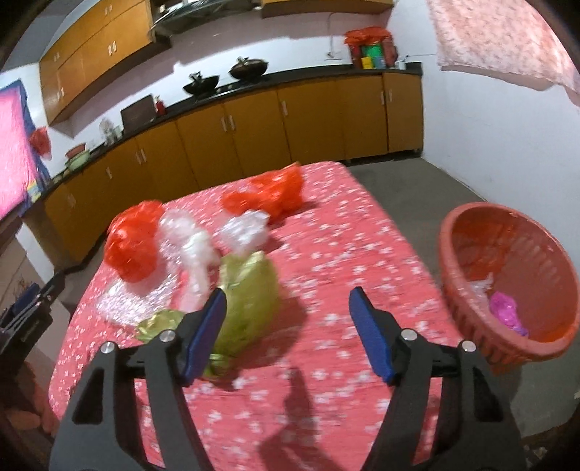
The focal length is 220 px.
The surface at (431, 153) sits 147.4 centimeters from the camera.
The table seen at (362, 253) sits 24.8 centimeters from the camera.
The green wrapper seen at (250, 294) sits 15.8 centimeters from the camera.
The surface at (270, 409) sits 13.2 centimeters from the camera.
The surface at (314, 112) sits 138.4 centimeters from the camera.
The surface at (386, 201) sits 121.9 centimeters from the camera.
